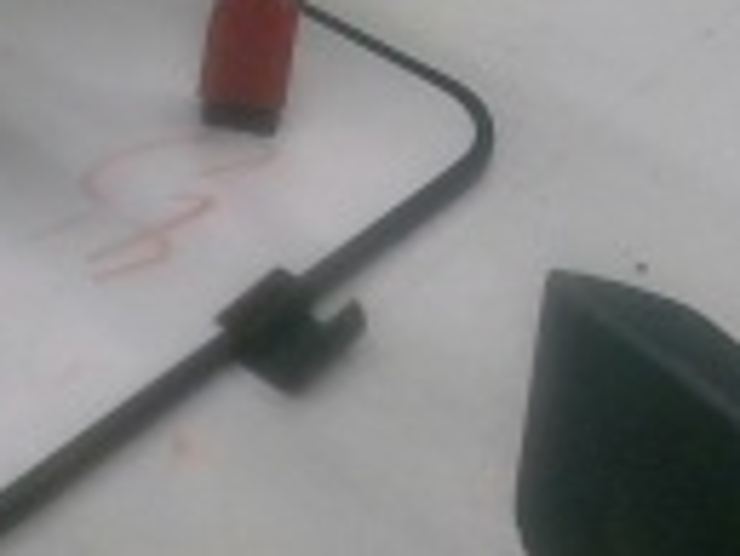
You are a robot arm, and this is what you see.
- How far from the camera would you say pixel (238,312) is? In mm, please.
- 205 millimetres.
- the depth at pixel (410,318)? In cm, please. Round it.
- 22 centimetres.
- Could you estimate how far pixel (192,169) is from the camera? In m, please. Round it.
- 0.23 metres.
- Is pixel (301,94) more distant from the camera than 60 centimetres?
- No.
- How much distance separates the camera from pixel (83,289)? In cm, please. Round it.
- 21 centimetres.
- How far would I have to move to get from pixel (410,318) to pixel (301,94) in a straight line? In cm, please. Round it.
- 6 centimetres.
